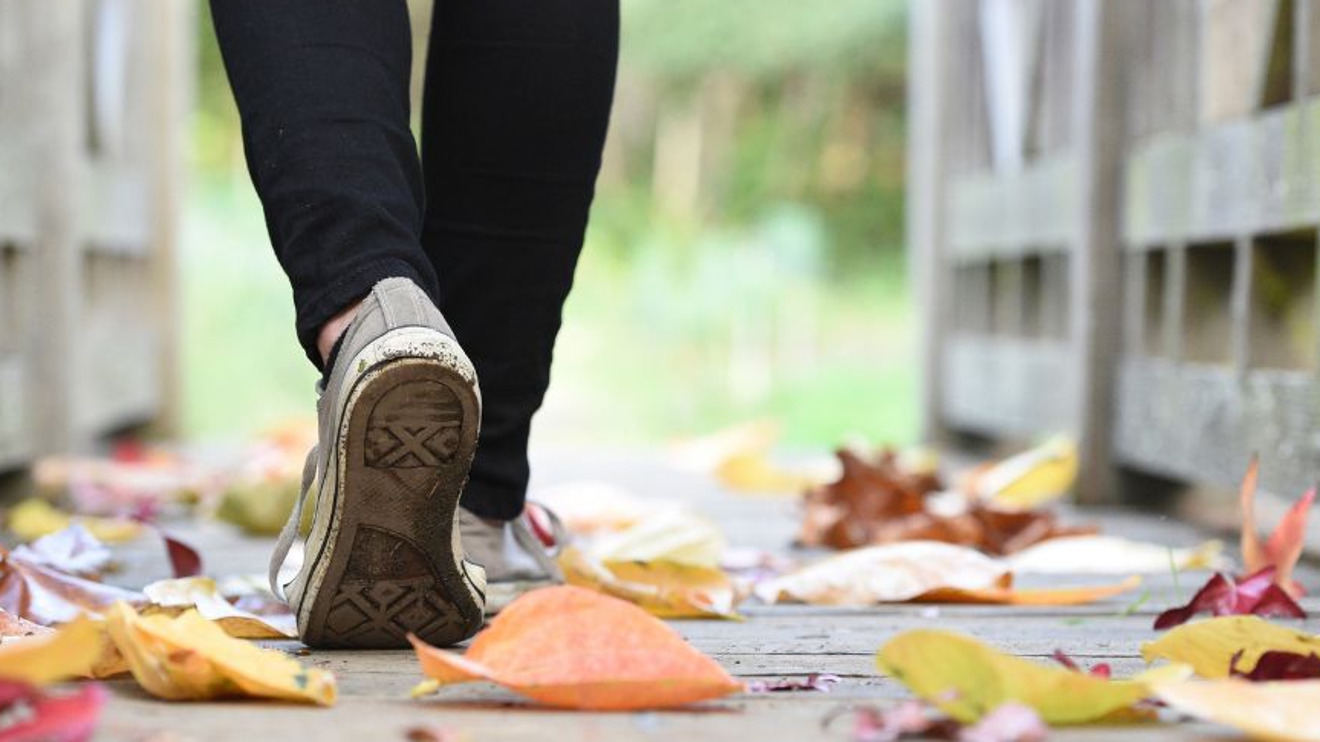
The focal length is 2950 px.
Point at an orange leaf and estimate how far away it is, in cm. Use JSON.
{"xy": [581, 654], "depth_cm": 146.7}
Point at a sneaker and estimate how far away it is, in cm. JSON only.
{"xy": [386, 487], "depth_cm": 159.6}
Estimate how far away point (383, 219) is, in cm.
162.5
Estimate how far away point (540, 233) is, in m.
1.824
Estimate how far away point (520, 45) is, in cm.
179.0
